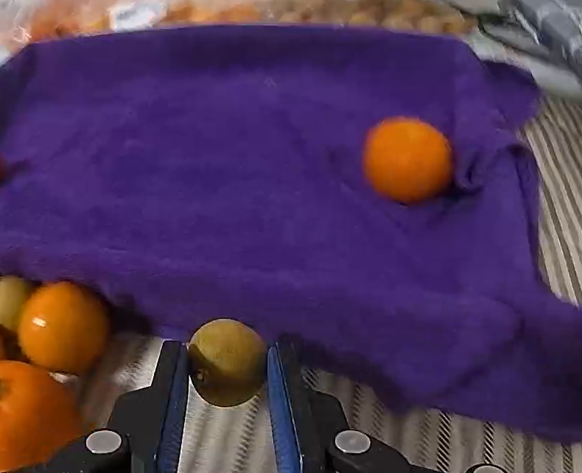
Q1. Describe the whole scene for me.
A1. A gripper at the bottom of the view has a small, round, yellow-green fruit between its two fingers. Beyond it, a purple cloth lies over a striped surface, with one orange fruit resting on its right side. More round fruit is gathered at the lower left, and some blurry items, including what looks like clear plastic packaging, are along the top edge.

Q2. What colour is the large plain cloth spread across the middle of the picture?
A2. The cloth is purple.

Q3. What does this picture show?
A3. It shows a gripper with a small round fruit between its fingers, in front of a purple cloth with an orange fruit on it and more fruit off to the left.

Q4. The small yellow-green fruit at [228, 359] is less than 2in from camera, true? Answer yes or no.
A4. No

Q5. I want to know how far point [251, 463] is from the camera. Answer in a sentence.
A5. The image puts point [251, 463] at a depth of 5.1in.

